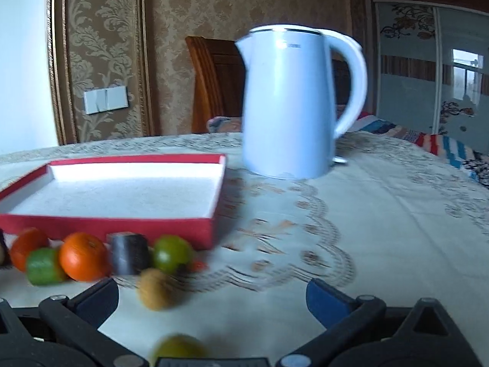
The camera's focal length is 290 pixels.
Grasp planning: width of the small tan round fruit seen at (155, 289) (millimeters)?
Somewhere near 26 mm.

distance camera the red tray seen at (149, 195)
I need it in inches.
I'd say 14.7 in.

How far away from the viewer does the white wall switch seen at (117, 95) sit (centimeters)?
104.0 cm, roughly.

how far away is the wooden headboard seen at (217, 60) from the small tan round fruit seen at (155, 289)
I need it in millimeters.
I'd say 1311 mm.

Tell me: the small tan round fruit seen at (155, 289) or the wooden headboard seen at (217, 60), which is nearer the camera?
the small tan round fruit

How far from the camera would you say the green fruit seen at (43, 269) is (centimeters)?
About 20.7 cm.

